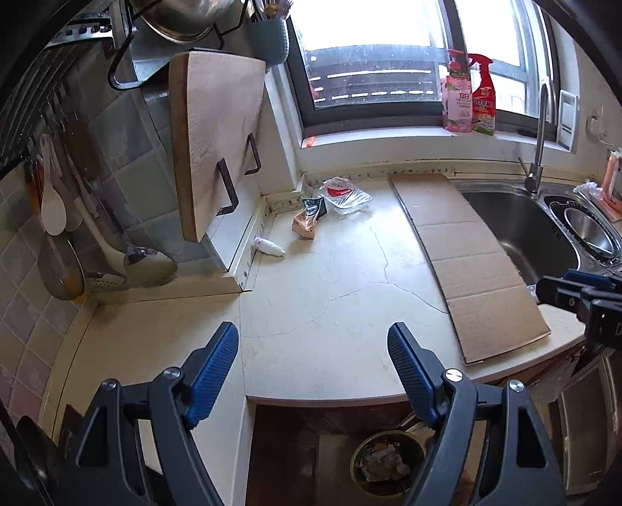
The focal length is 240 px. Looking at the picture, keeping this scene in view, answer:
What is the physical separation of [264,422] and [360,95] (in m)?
0.890

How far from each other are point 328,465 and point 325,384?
747mm

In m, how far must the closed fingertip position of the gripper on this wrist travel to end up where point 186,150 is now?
0.206

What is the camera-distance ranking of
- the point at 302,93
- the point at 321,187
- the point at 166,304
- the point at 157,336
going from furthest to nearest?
the point at 302,93 > the point at 321,187 > the point at 166,304 > the point at 157,336

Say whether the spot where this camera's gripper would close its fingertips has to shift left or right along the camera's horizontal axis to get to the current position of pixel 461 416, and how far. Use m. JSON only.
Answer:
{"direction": "right", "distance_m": 0.046}

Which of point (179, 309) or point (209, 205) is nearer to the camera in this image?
point (209, 205)

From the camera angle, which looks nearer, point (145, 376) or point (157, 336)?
point (145, 376)

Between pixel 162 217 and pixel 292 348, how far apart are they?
27.8 centimetres

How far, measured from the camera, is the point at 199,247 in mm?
362

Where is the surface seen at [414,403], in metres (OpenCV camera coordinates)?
(0.040, 0.054, 0.074)

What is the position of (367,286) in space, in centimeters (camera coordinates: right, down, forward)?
(9.1, 3.6, 36.9)

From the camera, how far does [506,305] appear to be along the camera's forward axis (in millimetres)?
268

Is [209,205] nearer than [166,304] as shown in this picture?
Yes

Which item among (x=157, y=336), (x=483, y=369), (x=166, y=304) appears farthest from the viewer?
(x=166, y=304)

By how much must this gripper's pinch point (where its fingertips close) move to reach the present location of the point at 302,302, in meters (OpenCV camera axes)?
(-0.011, 0.026, 0.242)

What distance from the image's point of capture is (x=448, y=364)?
247 mm

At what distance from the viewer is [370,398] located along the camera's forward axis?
247 millimetres

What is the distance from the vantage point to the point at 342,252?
1.430 feet

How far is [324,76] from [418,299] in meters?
0.697

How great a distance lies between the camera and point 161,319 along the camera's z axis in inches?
16.00

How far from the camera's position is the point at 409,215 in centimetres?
46.6

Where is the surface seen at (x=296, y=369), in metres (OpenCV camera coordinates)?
(-0.017, 0.138, 0.294)

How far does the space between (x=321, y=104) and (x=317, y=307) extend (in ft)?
2.130

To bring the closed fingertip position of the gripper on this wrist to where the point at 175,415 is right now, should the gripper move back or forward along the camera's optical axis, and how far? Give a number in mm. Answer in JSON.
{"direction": "back", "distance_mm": 77}

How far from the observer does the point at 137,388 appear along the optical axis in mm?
63

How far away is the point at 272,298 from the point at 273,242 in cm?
15.2

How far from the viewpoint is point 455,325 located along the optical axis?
0.903ft
